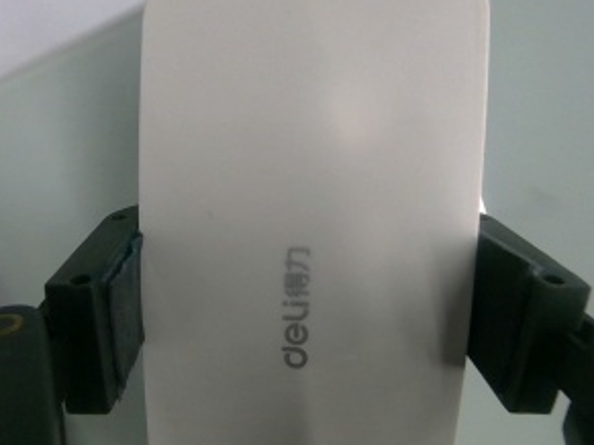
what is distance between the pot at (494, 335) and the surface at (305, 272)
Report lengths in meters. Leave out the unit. Pot not visible
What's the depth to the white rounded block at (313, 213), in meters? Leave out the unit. 0.084
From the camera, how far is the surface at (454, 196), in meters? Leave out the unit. 0.085
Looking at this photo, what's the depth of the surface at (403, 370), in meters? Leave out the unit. 0.088
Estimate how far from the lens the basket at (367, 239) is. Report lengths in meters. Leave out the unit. No basket in view
